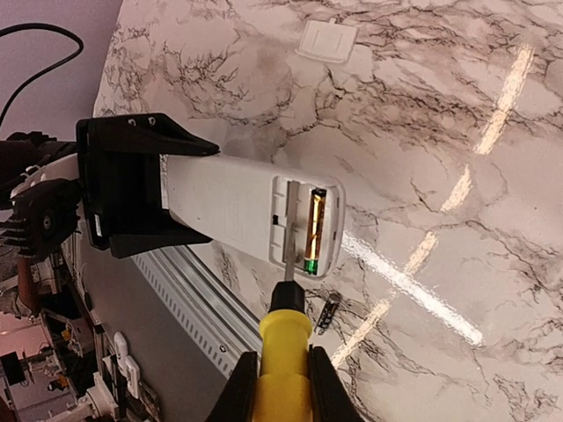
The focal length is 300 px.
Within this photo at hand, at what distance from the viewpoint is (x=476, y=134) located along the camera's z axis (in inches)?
6.53

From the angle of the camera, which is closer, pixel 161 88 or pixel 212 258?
pixel 212 258

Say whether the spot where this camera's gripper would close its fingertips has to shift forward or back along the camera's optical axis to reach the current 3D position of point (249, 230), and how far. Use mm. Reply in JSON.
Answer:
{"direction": "forward", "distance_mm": 71}

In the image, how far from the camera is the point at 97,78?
566 millimetres

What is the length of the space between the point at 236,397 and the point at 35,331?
13.839ft

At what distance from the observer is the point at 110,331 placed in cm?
66.5

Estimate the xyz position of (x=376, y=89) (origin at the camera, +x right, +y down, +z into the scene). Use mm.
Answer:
(76, -89, 206)

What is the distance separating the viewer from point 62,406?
2271mm

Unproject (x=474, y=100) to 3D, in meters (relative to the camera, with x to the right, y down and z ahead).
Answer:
(0.133, -0.072, 0.163)

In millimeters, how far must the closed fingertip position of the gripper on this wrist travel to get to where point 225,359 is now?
307

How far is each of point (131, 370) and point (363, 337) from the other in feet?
1.894

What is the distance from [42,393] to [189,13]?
3855 mm

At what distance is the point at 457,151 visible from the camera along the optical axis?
6.93 inches

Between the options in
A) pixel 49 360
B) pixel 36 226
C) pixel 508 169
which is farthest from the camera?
pixel 49 360

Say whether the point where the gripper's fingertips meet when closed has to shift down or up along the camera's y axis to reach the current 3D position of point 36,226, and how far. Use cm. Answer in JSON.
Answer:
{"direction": "up", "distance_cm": 4.2}

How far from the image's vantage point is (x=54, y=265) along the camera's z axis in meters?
1.076

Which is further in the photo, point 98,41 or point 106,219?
point 98,41

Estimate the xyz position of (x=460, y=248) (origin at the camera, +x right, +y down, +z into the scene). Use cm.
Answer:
(12.8, 2.7, 18.2)

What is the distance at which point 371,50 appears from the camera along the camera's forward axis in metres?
0.202

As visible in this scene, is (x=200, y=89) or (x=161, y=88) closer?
(x=200, y=89)

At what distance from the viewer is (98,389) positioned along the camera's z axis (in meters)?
0.772

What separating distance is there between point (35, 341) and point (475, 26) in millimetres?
4258

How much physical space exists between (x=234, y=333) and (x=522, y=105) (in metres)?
0.361

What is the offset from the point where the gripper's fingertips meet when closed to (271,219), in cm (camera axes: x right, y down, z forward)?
(-0.4, -4.6, 6.0)

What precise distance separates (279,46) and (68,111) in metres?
0.585

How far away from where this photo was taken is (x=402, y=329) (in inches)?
8.40

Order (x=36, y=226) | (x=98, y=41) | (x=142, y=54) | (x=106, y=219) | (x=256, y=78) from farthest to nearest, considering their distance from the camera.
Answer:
(x=98, y=41) → (x=142, y=54) → (x=256, y=78) → (x=106, y=219) → (x=36, y=226)
